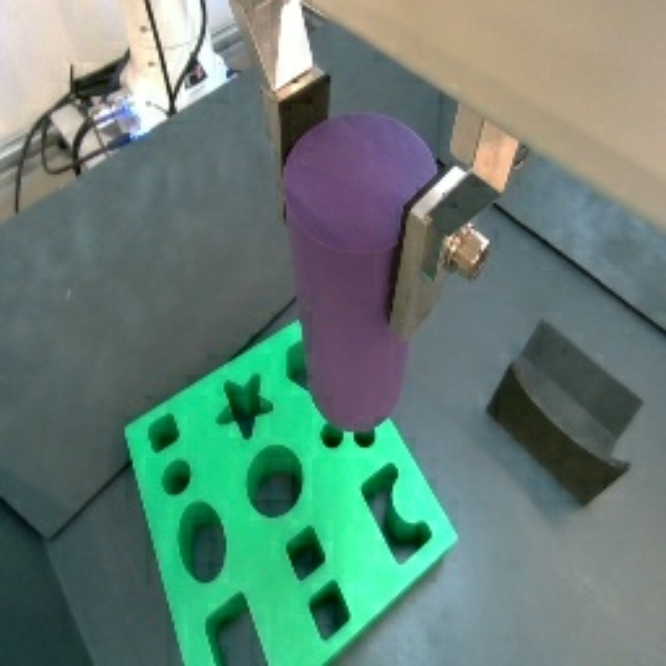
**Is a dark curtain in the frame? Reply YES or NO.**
NO

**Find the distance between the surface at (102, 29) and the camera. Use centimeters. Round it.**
74 cm

